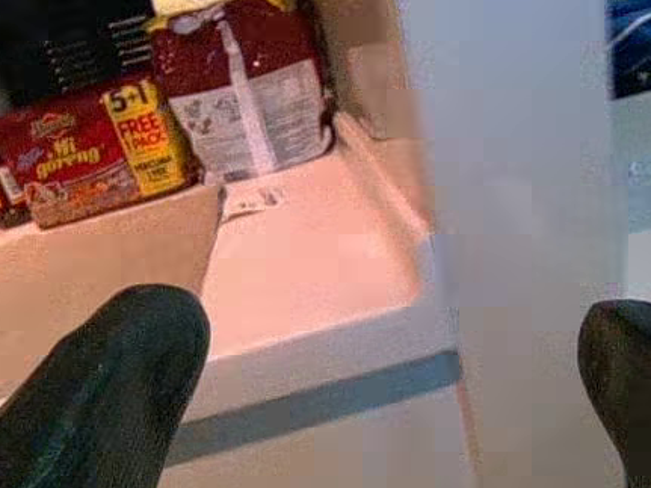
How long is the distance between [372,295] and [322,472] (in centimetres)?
11.2

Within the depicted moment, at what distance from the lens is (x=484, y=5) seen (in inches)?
10.18

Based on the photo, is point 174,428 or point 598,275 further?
point 598,275

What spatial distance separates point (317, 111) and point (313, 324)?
329 mm

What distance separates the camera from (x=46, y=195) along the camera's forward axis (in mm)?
638

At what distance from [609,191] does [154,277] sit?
1.003ft

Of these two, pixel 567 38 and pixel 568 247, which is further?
pixel 568 247

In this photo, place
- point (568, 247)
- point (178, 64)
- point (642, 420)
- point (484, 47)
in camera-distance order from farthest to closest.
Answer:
1. point (178, 64)
2. point (568, 247)
3. point (484, 47)
4. point (642, 420)

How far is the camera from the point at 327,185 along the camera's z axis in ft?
1.752

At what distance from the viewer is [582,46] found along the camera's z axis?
0.268 m

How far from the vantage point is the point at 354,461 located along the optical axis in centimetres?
35.7

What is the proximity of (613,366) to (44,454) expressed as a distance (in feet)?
0.255

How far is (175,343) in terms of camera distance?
9.0 centimetres

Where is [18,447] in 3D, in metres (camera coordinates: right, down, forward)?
(-0.030, 0.020, 0.061)

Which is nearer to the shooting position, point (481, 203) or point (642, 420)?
point (642, 420)

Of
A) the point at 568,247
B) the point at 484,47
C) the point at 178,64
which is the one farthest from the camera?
the point at 178,64

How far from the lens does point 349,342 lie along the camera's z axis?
12.36 inches

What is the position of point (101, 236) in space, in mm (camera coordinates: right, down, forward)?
(-205, -7, 572)

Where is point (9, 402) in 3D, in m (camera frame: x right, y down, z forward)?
(-0.035, 0.018, 0.069)

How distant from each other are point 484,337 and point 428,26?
0.526ft

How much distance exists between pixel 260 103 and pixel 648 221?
36.3 centimetres

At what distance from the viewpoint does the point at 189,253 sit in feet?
1.546

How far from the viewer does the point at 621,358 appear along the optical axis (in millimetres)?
89
